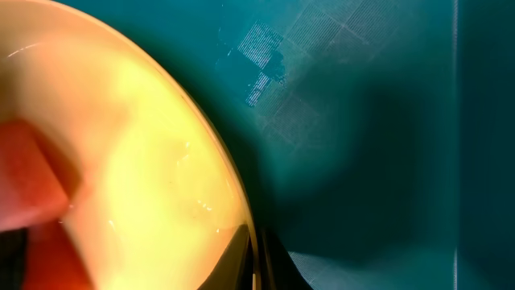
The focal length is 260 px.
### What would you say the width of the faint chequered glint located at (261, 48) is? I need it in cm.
About 1.0 cm across.

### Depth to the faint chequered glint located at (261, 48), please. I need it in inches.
Its depth is about 3.4 in.

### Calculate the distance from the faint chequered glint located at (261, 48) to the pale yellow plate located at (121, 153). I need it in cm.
It's about 7.1 cm.

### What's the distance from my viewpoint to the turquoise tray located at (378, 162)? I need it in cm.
The depth is 8.3 cm.

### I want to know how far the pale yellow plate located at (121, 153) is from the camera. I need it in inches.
It's 4.2 in away.

